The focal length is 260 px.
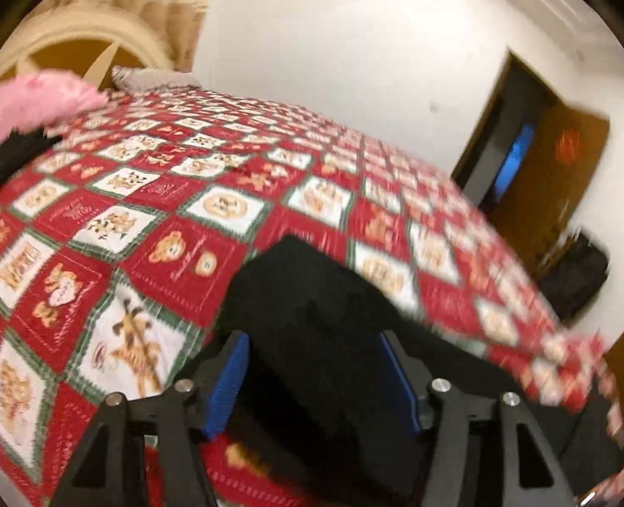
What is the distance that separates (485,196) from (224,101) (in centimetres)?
429.1

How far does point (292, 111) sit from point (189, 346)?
130.9cm

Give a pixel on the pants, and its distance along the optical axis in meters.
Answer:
[314,302], 0.177 meters

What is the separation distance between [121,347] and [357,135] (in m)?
1.304

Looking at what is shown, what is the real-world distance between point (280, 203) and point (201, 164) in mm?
163

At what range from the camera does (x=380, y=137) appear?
202.7 cm

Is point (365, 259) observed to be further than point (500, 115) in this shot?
No

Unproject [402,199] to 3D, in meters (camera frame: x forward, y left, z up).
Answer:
(0.514, -0.191, 0.117)

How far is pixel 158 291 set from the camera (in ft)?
0.536

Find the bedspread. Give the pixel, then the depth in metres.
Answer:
(110, 219), 0.204 metres

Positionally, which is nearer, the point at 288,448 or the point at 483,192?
the point at 288,448

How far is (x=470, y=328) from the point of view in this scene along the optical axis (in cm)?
25.2

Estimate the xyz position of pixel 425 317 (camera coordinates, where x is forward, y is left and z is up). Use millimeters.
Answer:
(243, -119, -66)

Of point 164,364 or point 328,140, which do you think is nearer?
point 164,364

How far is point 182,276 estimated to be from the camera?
0.182m

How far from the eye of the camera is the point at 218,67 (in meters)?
1.637

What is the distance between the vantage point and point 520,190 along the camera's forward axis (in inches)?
77.51

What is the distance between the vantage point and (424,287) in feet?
0.944

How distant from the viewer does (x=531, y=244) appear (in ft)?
5.387
